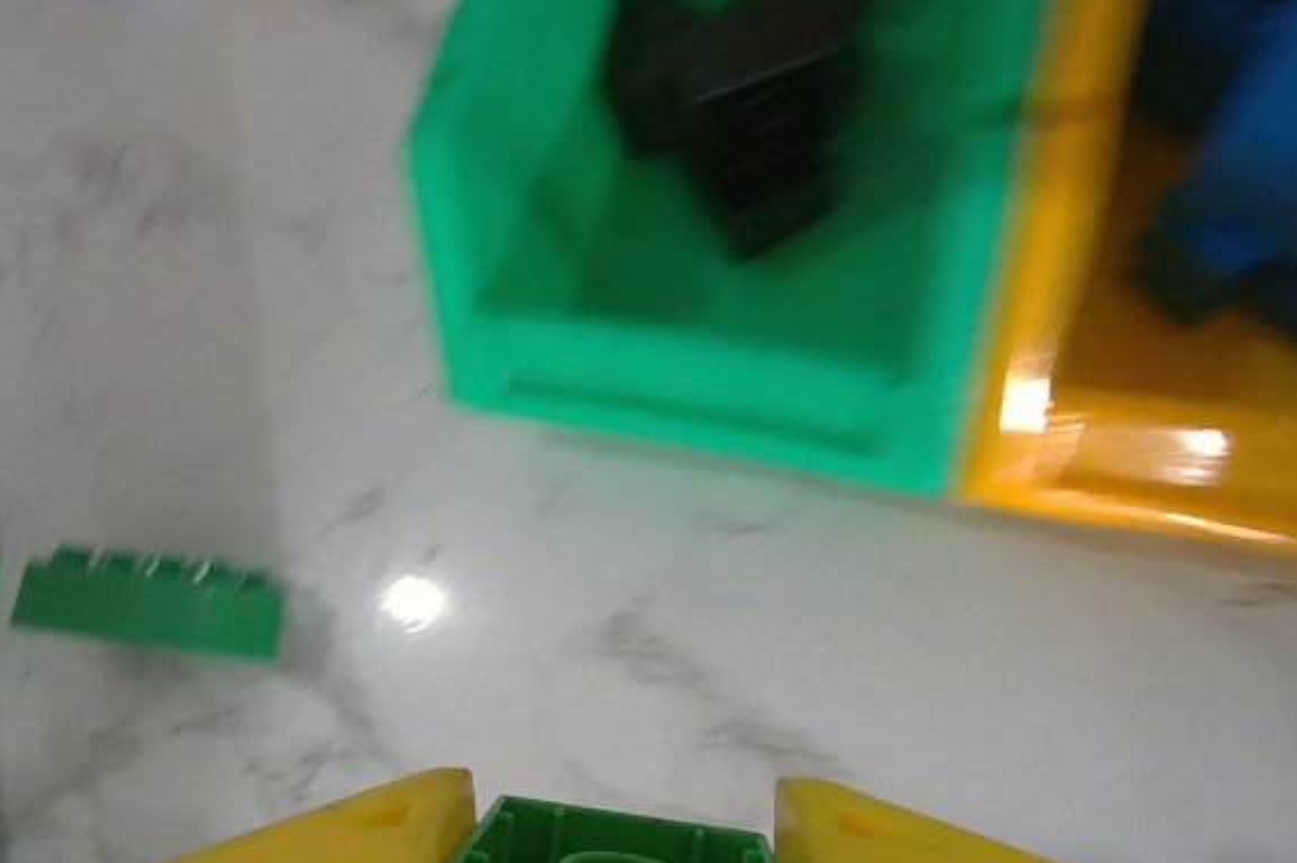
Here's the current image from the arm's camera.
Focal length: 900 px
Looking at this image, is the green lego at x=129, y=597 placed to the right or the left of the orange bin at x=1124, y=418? left
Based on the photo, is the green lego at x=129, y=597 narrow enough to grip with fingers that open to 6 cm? yep
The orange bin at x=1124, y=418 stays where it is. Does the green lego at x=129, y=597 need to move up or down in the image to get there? up
